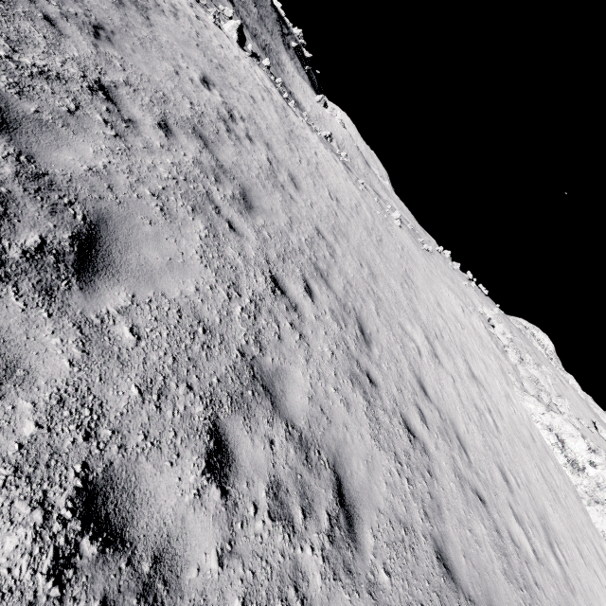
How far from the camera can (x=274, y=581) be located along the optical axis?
268 centimetres

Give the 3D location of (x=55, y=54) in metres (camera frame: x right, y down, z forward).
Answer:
(-3.59, -3.60, 4.39)

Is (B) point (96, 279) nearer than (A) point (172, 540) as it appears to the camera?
No

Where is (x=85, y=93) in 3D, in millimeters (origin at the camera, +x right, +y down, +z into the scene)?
(-3174, -3063, 4426)

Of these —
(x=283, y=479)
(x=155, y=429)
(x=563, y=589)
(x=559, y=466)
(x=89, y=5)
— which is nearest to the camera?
(x=155, y=429)

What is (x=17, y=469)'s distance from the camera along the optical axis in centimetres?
184

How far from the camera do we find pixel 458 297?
732 inches

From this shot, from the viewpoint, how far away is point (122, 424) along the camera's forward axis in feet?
7.94

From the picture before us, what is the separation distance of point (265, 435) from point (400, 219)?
21.0 meters

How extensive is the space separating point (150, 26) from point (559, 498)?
20488 millimetres

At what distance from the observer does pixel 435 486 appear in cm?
591

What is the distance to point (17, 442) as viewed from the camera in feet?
6.25

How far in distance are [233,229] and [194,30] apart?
39.6 ft

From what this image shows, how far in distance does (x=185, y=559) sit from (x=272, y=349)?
2562mm

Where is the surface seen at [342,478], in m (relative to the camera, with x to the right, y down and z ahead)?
(0.53, 2.36, 4.08)

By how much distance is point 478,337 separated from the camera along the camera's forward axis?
16.3 metres

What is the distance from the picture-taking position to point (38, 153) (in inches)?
127

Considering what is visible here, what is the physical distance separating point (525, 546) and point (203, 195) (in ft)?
35.9

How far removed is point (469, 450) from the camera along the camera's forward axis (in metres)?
8.30

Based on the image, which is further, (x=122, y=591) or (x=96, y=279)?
(x=96, y=279)

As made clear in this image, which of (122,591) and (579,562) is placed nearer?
(122,591)

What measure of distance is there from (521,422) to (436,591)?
11.9m

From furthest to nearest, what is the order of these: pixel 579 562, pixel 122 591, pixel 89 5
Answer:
pixel 579 562 > pixel 89 5 > pixel 122 591
